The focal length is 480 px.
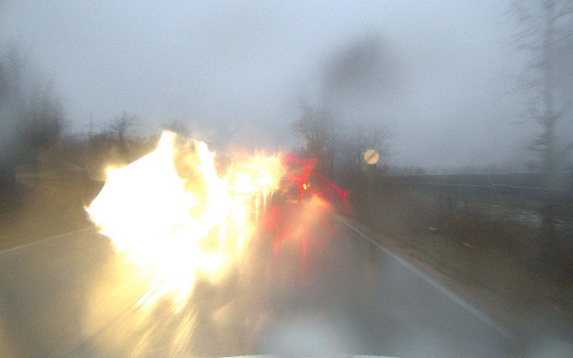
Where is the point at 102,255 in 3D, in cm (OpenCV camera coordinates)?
(-351, 141, 896)

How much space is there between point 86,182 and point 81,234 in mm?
13274

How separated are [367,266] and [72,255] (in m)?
12.4

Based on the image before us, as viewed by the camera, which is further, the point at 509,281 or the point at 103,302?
the point at 509,281

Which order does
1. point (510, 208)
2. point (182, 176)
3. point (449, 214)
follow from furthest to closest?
point (449, 214), point (182, 176), point (510, 208)

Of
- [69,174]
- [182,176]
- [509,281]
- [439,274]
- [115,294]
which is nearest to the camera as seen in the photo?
[115,294]

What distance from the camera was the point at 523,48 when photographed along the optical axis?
11.6 m

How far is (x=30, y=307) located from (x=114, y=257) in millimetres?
3206

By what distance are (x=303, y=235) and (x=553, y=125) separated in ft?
33.1

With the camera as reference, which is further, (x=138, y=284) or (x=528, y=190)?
(x=528, y=190)

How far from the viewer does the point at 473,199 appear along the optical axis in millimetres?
18695

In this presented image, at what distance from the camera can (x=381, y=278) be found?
19.0 meters

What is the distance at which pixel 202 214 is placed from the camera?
55.0 ft

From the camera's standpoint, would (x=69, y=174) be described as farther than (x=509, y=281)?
Yes

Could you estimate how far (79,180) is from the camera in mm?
24049

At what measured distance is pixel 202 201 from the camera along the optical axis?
16908 mm

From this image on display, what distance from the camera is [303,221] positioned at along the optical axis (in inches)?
754

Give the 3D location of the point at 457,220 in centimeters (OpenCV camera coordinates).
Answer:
(619, 160, 1794)

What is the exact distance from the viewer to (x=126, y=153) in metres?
32.1

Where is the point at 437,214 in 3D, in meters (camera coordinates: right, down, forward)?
(5.89, 1.47, 19.37)

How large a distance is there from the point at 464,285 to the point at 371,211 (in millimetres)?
11976

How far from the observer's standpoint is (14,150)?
19075 millimetres

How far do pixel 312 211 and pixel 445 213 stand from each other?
5.22m
